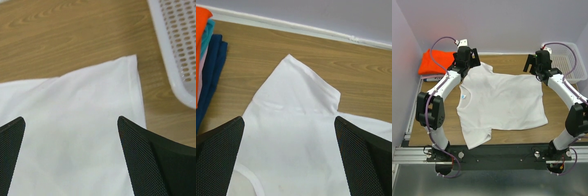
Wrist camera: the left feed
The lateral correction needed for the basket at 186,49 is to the right.
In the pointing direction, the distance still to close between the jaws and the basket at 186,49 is 18 centimeters.
